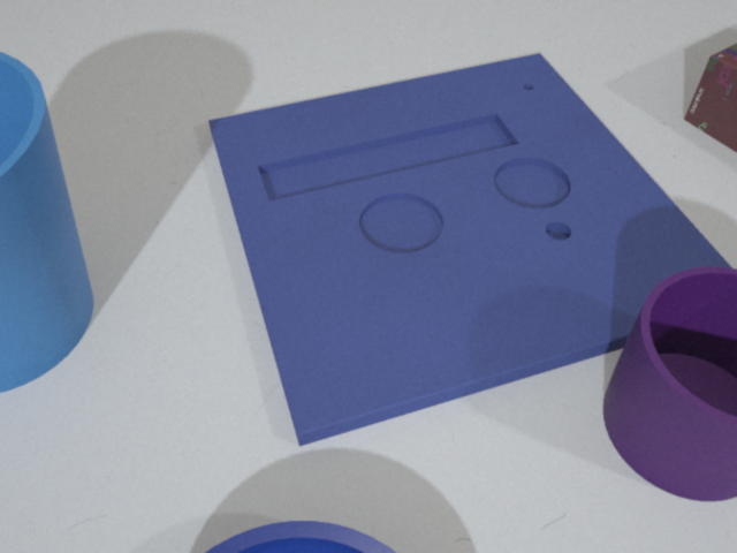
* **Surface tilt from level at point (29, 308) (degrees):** 81°
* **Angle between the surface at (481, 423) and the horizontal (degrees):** 0°
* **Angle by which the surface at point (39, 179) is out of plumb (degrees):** 9°
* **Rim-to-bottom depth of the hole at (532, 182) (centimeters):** 0.4 cm
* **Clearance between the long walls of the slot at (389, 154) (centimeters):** 2.3 cm
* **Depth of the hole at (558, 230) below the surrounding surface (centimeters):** 0.5 cm
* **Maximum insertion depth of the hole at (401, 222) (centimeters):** 0.3 cm
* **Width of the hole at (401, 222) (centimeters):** 3.3 cm
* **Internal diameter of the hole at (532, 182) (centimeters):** 3.2 cm
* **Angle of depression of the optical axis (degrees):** 50°
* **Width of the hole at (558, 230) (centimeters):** 1.0 cm
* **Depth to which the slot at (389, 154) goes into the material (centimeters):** 0.5 cm
